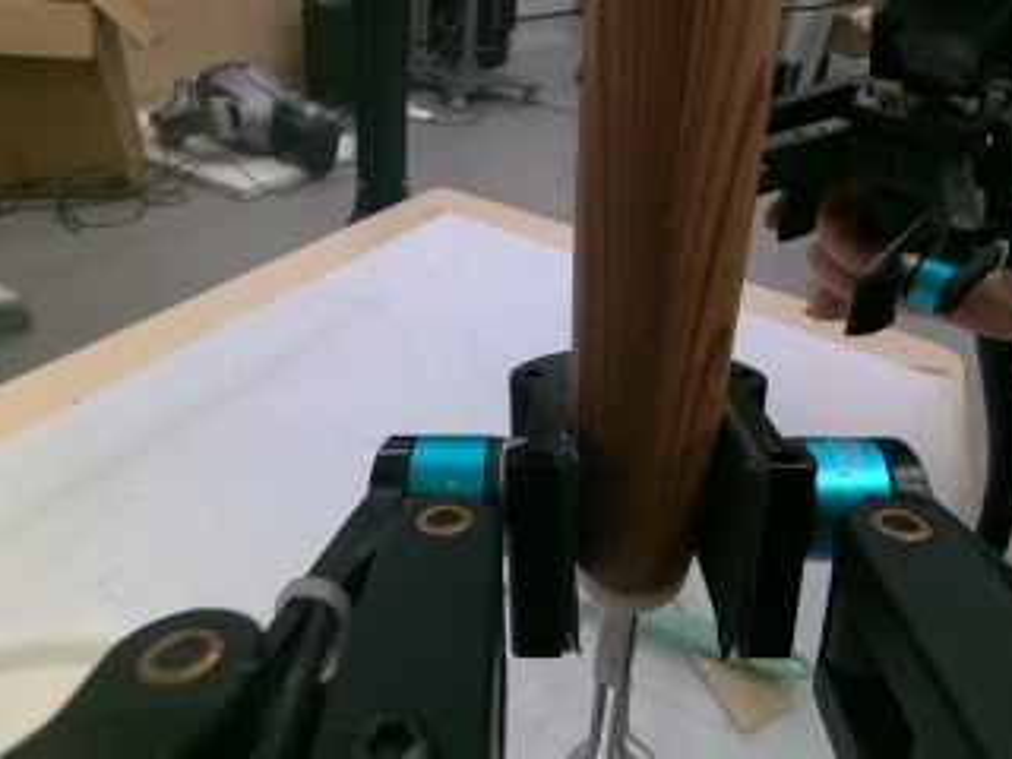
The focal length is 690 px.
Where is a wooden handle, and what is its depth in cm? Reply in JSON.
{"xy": [681, 55], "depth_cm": 6.6}
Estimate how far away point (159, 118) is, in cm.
228.3
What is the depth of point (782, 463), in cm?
7.8
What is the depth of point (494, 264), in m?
0.629
